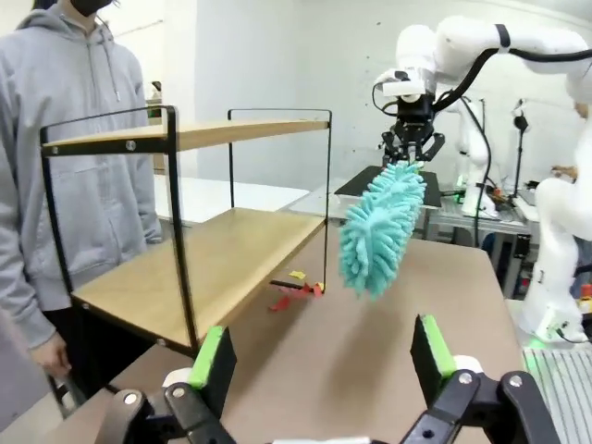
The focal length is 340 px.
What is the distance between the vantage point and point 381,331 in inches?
21.79

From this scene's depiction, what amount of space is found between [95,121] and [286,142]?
2.71m

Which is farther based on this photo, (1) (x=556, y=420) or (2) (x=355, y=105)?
(2) (x=355, y=105)

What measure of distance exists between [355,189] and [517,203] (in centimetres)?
103.3

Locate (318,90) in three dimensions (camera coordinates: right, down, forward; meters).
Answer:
(0.231, -1.423, 3.286)

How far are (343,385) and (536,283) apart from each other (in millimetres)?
597

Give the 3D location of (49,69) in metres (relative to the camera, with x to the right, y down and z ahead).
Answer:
(-0.459, -0.292, 0.450)

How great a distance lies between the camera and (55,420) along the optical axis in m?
1.12

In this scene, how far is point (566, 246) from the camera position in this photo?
0.62 m

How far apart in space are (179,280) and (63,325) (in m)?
0.53

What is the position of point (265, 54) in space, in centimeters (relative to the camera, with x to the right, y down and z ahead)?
(-25.4, -144.2, 253.7)

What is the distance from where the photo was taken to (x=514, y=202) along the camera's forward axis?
180.1 cm

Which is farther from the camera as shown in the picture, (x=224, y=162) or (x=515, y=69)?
(x=515, y=69)

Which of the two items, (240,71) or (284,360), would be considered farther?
(240,71)

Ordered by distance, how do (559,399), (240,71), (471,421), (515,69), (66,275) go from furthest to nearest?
(515,69) > (240,71) > (559,399) > (66,275) > (471,421)

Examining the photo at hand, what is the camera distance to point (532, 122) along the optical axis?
261.3cm

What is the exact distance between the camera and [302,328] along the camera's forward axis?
1.849 ft

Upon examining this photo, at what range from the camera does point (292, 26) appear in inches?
115.88

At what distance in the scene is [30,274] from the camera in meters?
0.51

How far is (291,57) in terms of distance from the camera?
3.04 m

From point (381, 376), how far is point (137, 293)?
13.93 inches

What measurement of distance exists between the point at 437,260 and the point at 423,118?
39.6 centimetres

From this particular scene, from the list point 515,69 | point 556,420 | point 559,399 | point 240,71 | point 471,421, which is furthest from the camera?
point 515,69
